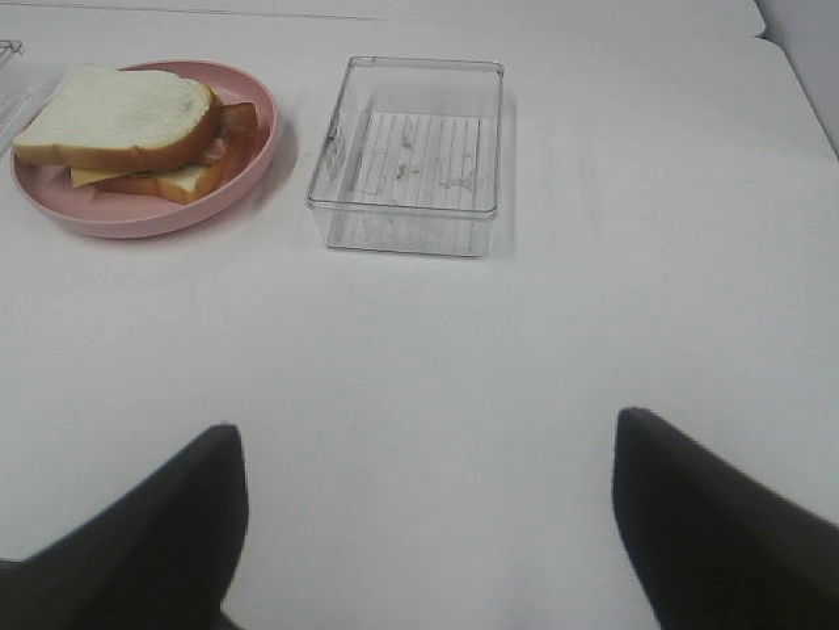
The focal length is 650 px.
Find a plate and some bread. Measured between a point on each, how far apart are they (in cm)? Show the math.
Plate: at (88, 210), depth ~ 50.6 cm
Bread: at (129, 121), depth ~ 49.7 cm
Offset in the image plane ~ 7.5 cm
Depth offset = 50.6 - 49.7 = 0.9 cm
Distance = sqrt(offset in the image plane**2 + depth offset**2) = sqrt(7.5**2 + 0.9**2) = 7.6 cm
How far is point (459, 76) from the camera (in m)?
0.566
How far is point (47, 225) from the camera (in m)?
0.503
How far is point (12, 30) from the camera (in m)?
0.685
